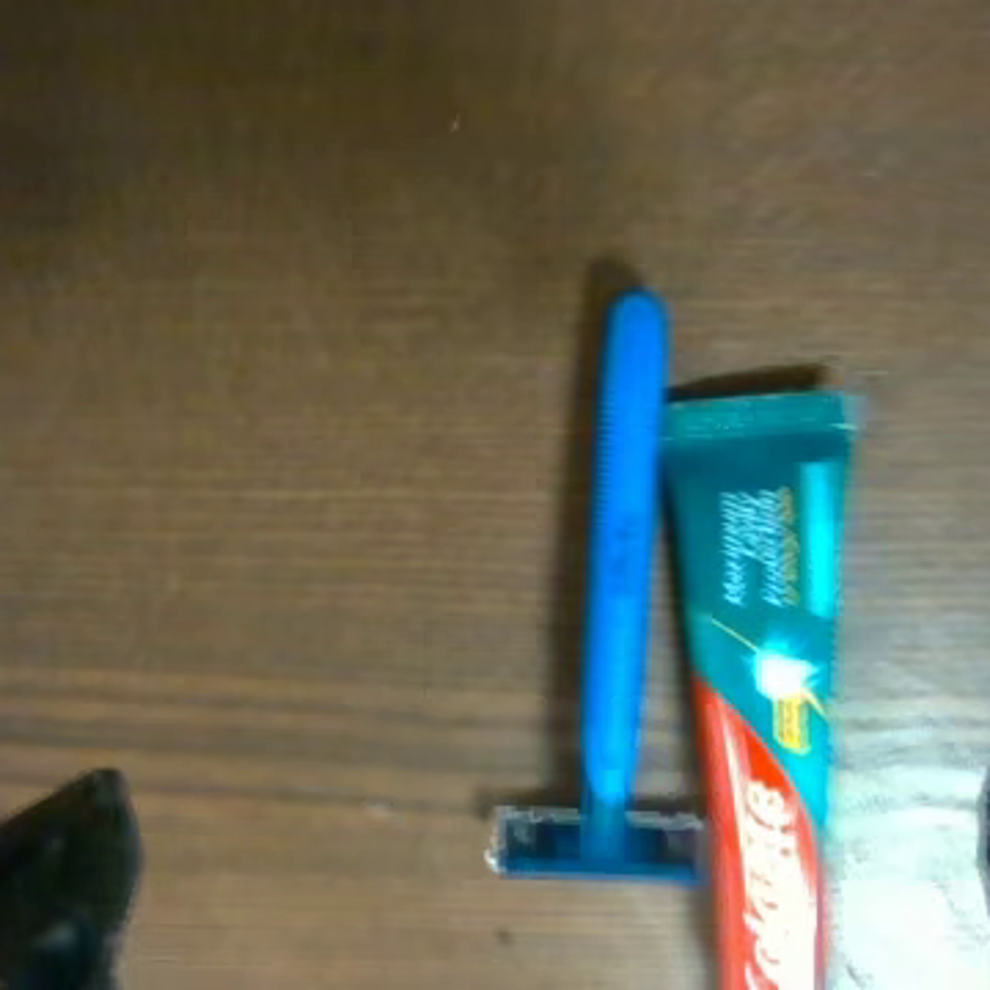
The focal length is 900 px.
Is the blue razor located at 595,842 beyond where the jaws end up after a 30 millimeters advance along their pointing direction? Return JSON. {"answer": true}
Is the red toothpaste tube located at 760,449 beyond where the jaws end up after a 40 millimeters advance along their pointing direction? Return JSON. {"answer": true}
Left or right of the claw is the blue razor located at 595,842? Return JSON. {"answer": "right"}
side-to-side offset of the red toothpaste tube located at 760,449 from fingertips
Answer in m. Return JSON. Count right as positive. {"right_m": 0.041}
